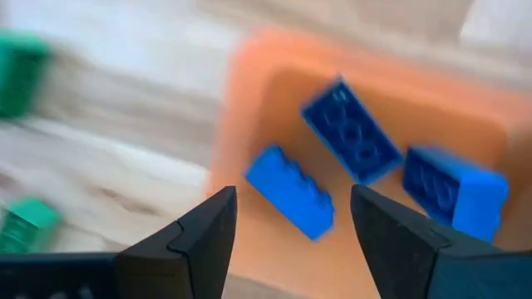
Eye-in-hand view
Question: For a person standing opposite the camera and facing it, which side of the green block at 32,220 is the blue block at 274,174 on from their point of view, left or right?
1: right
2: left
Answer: 2

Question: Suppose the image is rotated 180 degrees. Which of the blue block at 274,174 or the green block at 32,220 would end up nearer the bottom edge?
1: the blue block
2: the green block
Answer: 1

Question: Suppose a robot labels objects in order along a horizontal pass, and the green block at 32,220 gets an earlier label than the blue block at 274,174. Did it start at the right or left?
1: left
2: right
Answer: 1

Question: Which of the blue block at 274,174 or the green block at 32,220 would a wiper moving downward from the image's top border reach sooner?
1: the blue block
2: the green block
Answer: 1

